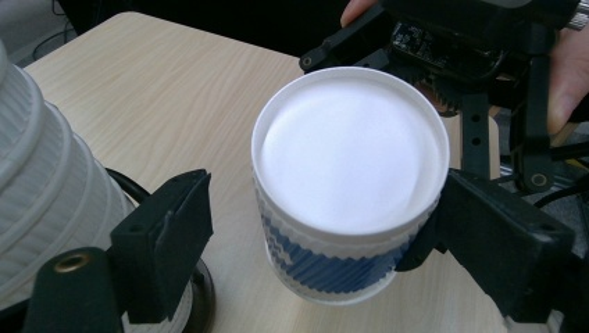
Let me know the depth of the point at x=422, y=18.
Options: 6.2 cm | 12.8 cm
12.8 cm
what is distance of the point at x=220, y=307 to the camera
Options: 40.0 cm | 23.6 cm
23.6 cm
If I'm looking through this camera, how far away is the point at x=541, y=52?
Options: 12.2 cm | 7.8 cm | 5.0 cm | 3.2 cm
12.2 cm
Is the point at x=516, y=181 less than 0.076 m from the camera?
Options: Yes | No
No
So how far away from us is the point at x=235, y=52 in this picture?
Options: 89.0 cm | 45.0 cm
45.0 cm
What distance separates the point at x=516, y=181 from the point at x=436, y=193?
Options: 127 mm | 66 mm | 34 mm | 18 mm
66 mm
